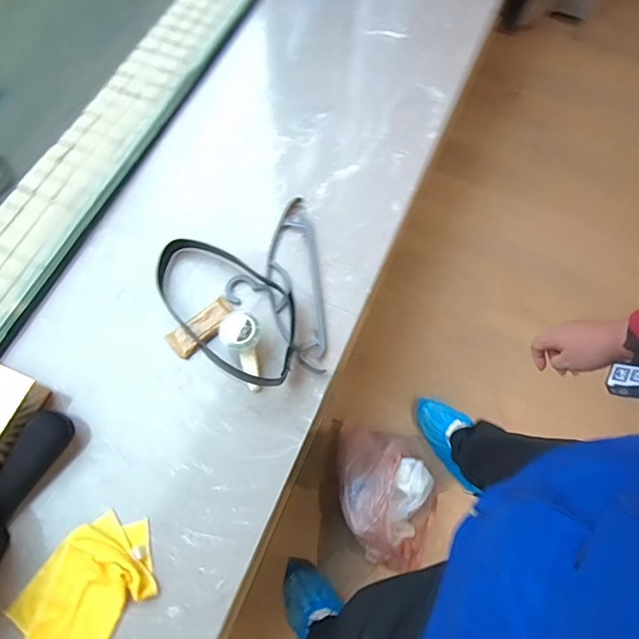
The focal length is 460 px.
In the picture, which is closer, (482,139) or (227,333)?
(227,333)

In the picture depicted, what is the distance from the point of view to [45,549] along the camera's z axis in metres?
0.81

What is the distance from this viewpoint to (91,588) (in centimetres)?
76.6

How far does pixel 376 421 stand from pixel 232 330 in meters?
0.53

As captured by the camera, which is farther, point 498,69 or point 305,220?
point 498,69

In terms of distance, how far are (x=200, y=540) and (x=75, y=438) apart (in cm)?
29.8

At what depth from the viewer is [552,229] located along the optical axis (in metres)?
1.50

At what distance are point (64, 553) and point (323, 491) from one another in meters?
0.57

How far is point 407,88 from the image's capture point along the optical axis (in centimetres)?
118.1

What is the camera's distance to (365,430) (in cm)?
113.2

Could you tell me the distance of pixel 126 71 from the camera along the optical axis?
1179 millimetres

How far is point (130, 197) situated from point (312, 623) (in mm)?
1000

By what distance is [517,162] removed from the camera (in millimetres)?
1586

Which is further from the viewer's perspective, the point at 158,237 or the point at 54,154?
the point at 54,154

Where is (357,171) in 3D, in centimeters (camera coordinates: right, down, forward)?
(8.8, -34.5, 107.0)

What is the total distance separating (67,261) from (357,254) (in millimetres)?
617

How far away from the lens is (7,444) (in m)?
0.80

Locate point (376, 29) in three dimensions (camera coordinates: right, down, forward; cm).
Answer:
(15.6, -78.8, 124.9)

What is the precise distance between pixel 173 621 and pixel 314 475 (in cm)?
46.0

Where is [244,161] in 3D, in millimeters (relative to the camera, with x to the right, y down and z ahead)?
(-179, -374, 1089)

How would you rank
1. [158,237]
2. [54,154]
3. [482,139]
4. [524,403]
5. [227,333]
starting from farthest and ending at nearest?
[482,139] > [524,403] > [54,154] > [158,237] > [227,333]

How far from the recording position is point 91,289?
3.036ft

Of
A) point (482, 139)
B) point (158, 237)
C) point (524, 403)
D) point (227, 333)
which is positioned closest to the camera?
point (227, 333)
